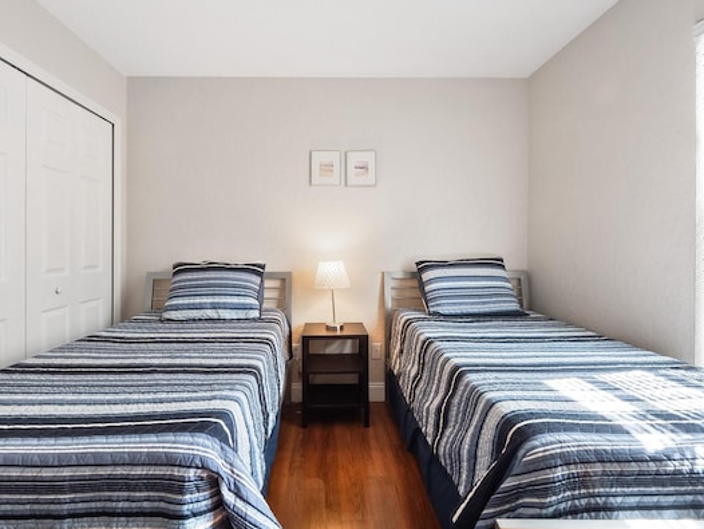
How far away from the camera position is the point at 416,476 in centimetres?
237

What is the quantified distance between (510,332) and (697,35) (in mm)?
1544

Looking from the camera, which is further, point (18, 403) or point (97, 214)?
point (97, 214)

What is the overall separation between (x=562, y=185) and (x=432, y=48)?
1209 mm

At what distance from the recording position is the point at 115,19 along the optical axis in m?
2.40

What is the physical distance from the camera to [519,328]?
8.44ft

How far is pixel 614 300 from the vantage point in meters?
2.47

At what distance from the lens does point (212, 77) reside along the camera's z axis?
3.26m

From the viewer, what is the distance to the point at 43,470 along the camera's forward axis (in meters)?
1.07

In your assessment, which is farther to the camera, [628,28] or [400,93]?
[400,93]

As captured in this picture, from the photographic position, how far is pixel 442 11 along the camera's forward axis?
2.35 metres

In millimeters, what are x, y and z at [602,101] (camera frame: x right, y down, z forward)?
(1381, -902, 2500)

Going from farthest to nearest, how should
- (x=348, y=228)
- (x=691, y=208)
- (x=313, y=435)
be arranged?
(x=348, y=228) > (x=313, y=435) > (x=691, y=208)

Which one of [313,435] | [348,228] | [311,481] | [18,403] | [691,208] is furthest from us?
[348,228]

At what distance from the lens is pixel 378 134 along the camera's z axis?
334 centimetres

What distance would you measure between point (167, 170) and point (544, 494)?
3074 mm

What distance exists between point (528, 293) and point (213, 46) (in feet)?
9.05

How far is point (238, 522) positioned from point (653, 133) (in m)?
2.30

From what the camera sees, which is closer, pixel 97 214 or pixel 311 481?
pixel 311 481

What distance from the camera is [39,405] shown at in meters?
1.37

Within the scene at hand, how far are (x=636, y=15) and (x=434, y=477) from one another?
93.5 inches

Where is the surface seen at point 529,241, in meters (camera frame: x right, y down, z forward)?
(1.33, -0.18, 3.46)

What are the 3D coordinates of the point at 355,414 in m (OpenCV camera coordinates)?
(0.02, 1.02, 3.17)
